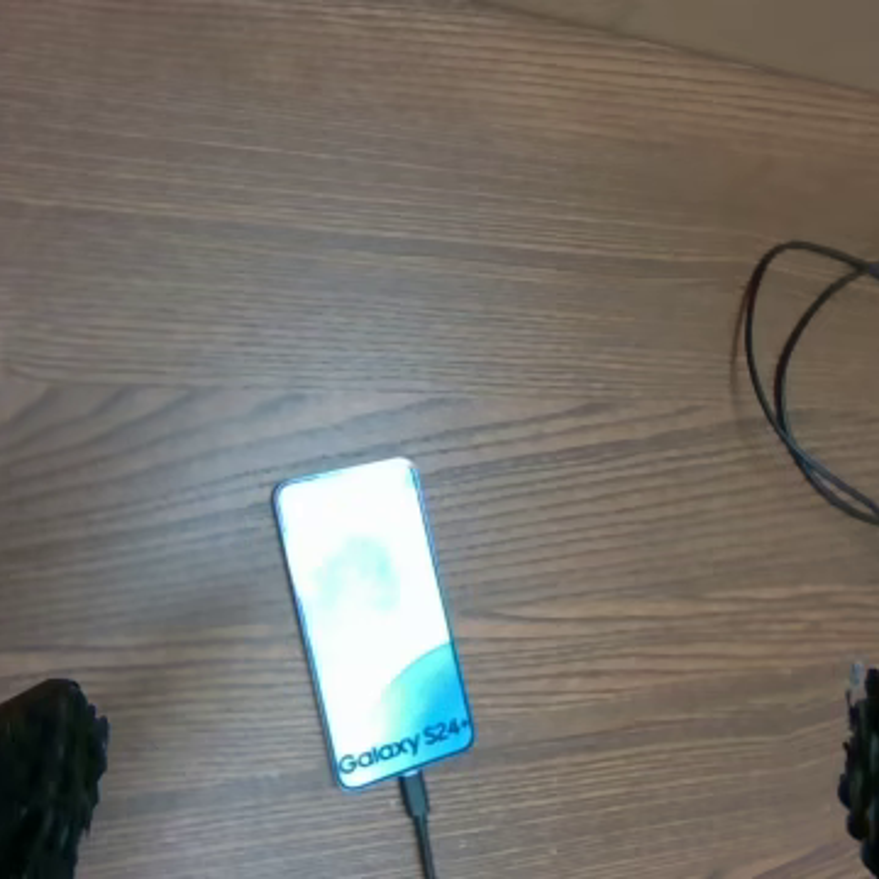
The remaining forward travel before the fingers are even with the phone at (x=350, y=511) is 0.283 metres.
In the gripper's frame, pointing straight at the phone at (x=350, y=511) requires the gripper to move down.
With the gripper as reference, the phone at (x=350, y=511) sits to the left.
